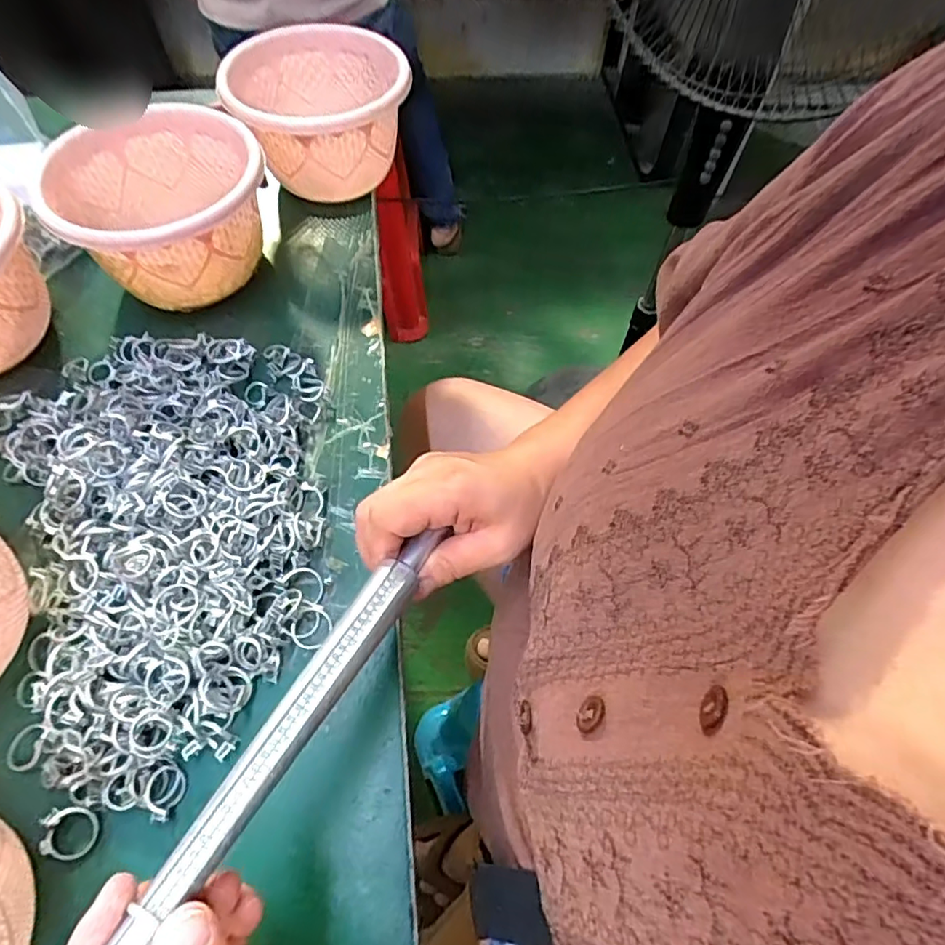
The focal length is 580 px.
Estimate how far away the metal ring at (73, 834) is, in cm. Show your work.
Edge pixels: (39, 824), (101, 824)
Actual span ~ 2.9 cm
Span in pixels = 101 - 39 = 62 px
Depth = focal length * actual span / span in pixels = 580 * 2.9 / 62 = 27.1 cm
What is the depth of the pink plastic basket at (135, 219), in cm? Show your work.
Edge pixels: (31, 206), (258, 206)
Actual span ~ 16.7 cm
Span in pixels = 258 - 31 = 227 px
Depth = focal length * actual span / span in pixels = 580 * 16.7 / 227 = 42.7 cm
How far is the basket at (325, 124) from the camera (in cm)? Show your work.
Edge pixels: (214, 83), (412, 83)
Actual span ~ 16.7 cm
Span in pixels = 412 - 214 = 198 px
Depth = focal length * actual span / span in pixels = 580 * 16.7 / 198 = 48.9 cm
